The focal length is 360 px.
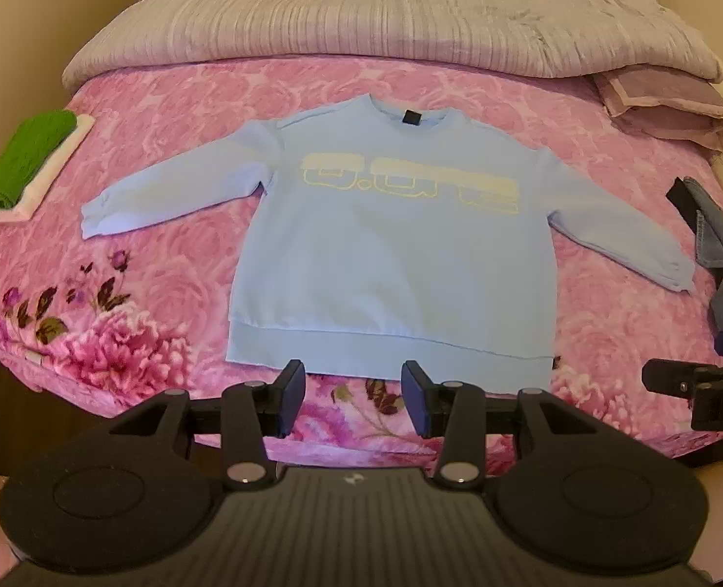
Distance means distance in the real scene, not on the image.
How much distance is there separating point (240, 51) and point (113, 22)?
53.8 centimetres

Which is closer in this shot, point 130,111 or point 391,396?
point 391,396

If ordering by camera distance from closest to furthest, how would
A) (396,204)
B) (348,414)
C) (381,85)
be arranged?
(348,414) < (396,204) < (381,85)

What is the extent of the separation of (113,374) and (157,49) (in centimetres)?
82.0

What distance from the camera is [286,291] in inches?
18.93

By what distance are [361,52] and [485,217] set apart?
53.6 centimetres

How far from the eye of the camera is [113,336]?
433 mm

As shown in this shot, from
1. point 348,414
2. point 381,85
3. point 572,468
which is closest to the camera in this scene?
point 572,468

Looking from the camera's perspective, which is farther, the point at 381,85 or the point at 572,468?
the point at 381,85

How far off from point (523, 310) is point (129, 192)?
2.298ft

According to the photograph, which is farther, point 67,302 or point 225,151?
point 225,151

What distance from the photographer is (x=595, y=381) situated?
449 millimetres

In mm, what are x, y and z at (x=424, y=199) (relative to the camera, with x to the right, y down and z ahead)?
(103, -152, 565)

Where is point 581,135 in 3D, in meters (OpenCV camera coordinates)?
(0.515, -0.360, 0.667)

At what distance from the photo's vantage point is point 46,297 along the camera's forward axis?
44.5 cm

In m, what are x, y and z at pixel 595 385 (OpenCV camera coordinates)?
(0.350, 0.140, 0.447)

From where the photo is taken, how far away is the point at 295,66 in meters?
0.724

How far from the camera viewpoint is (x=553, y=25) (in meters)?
0.636

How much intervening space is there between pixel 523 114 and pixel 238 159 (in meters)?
0.611

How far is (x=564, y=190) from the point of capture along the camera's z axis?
1.931ft

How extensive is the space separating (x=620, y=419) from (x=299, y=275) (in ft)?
1.764

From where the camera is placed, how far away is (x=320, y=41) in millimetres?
711

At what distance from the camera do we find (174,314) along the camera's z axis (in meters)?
0.458
